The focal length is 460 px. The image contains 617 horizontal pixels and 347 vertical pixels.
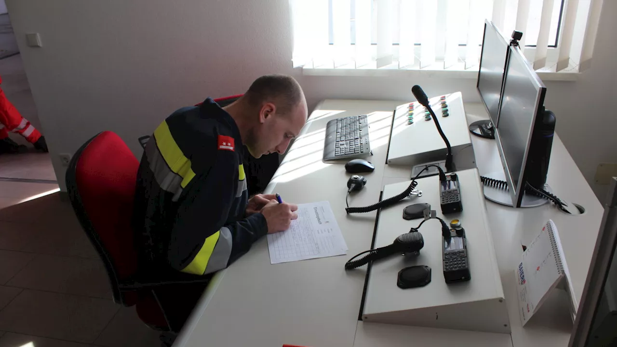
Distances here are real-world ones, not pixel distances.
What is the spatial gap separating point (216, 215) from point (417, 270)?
1.68 feet

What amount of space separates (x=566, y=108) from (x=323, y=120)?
3.73 feet

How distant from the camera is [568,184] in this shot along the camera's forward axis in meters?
1.52

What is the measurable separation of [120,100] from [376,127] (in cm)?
159

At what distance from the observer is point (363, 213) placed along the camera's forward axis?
1400 millimetres

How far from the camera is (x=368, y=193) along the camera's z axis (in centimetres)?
151

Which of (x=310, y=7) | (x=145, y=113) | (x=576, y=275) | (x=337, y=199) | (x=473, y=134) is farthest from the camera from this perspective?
(x=145, y=113)

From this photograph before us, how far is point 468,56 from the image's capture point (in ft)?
7.11

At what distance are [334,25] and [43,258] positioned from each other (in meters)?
1.97

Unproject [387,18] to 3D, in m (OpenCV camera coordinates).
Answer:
(0.38, -0.74, 2.20)

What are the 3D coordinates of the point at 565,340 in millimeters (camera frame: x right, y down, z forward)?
(516, 335, 928)

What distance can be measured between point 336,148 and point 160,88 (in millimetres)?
1320

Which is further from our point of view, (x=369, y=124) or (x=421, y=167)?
(x=369, y=124)

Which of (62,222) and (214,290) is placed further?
(62,222)

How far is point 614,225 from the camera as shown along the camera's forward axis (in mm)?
511

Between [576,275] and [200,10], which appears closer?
[576,275]

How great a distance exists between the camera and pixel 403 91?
2.33 meters

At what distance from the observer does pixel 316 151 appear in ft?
6.07

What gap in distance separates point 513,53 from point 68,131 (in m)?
2.62

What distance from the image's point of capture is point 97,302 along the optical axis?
215 centimetres

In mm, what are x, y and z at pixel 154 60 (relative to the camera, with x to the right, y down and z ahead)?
(-855, -630, 2561)

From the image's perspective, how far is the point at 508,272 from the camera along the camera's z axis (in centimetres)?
113

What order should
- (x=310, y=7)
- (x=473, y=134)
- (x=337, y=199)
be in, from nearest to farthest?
(x=337, y=199) < (x=473, y=134) < (x=310, y=7)
